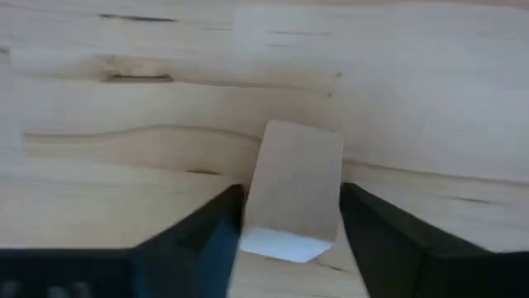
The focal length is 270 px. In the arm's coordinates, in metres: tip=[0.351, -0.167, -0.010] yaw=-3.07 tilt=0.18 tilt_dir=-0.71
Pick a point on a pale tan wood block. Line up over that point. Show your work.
Pale tan wood block: pixel (293, 177)
Where the gripper would land: (293, 195)
Gap right in the image: about 0.000 m
Gap up in the image: about 0.015 m
Image right, in the arm's axes = (cos(yaw), sin(yaw)) = (cos(-3.07), sin(-3.07)) = (-0.997, -0.072)
Image up, in the arm's axes = (-sin(yaw), cos(yaw)) = (0.072, -0.997)
Move = gap right * image right + gap up * image up = 0.000 * (-0.997, -0.072) + 0.015 * (0.072, -0.997) = (0.001, -0.015) m
New position = tip + move = (0.351, -0.167) + (0.001, -0.015) = (0.352, -0.182) m
Length of the move = sqrt(0.001^2 + (-0.015)^2) = 0.015 m
Lined up before the move (within 0.02 m)? 0.015 < 0.02, so yes
